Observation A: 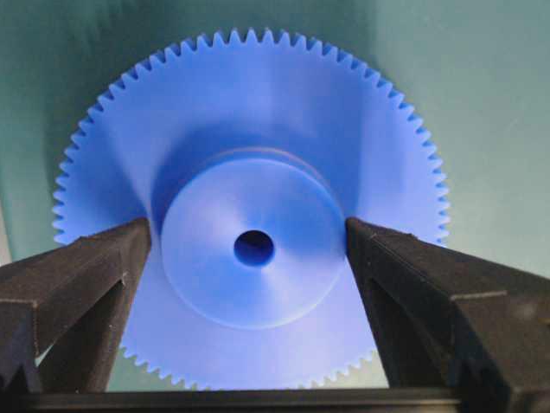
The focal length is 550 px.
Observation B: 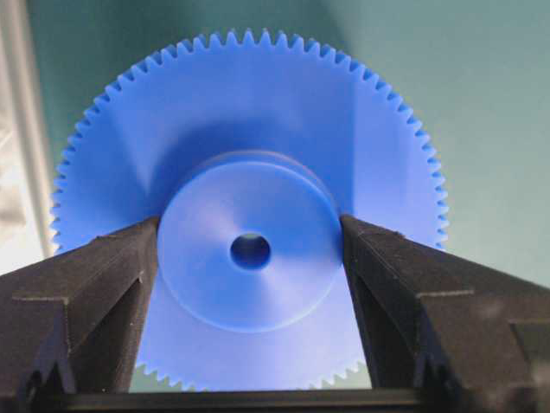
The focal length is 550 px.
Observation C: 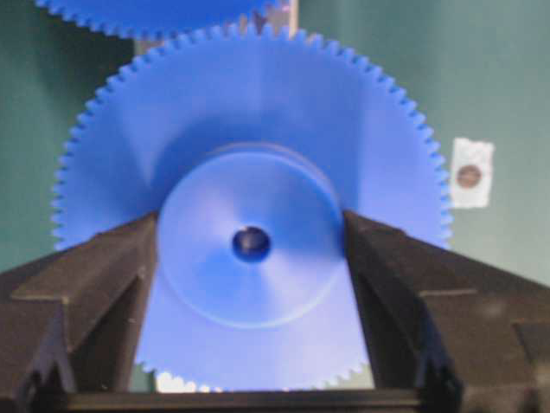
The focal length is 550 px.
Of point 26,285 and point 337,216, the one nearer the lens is point 26,285.
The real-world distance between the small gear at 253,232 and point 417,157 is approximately 0.05 metres.
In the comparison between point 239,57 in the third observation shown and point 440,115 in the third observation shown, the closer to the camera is point 239,57 in the third observation shown.
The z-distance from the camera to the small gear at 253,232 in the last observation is 0.17 metres.
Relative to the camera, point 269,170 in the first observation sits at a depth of 0.16 metres.
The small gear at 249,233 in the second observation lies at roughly 0.17 metres from the camera.
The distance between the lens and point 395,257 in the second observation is 0.12 metres.
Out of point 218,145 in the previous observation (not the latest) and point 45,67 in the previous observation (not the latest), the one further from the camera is point 45,67 in the previous observation (not the latest).
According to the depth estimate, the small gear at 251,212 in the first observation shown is 0.16 metres from the camera.
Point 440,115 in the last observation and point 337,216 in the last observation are 0.11 metres apart.
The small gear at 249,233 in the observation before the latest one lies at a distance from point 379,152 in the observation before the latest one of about 0.05 metres.
